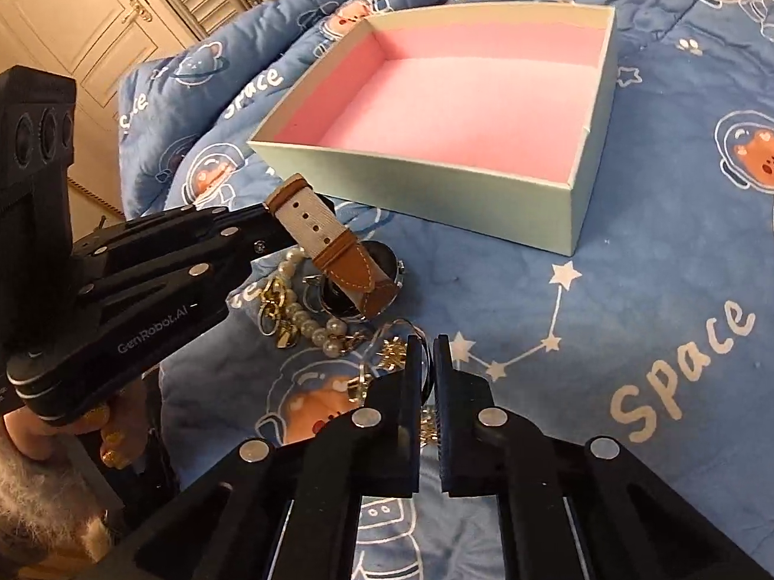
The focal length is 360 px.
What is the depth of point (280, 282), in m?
0.194
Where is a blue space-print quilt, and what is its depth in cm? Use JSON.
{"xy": [718, 322], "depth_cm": 10.8}
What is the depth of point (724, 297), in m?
0.112
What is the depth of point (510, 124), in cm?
20.4
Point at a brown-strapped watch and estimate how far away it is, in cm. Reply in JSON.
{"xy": [328, 242], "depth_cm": 12.1}
